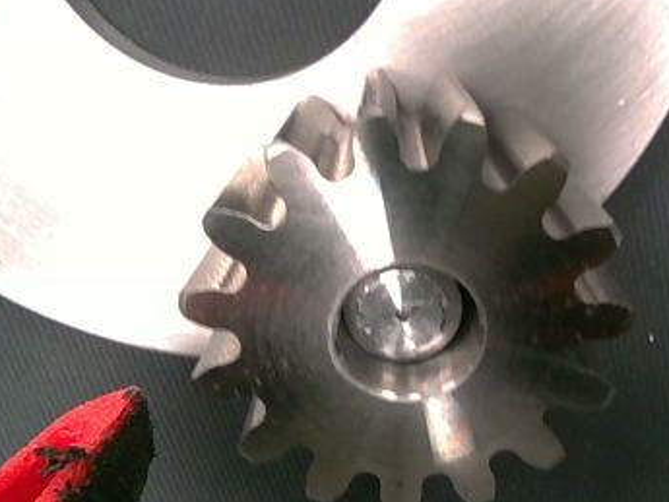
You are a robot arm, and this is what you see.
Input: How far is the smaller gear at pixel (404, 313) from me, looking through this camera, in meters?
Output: It's roughly 0.090 meters from the lens.
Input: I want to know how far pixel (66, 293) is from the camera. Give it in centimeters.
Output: The depth is 12.1 centimeters.
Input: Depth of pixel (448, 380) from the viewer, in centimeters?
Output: 8.8 centimeters, roughly.
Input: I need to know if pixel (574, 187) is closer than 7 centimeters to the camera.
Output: no
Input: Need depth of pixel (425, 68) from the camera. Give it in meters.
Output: 0.103 meters from the camera.
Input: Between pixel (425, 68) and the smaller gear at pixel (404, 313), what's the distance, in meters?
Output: 0.036 meters or so.
